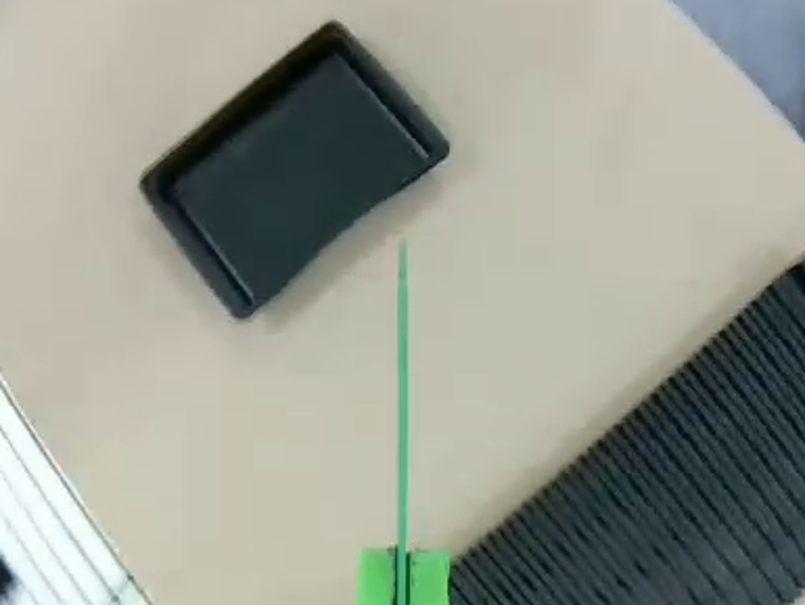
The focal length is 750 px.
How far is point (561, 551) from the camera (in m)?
0.478
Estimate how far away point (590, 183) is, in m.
0.496
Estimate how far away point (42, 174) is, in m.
0.570
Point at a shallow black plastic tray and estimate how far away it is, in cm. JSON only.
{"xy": [325, 137], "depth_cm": 52.8}
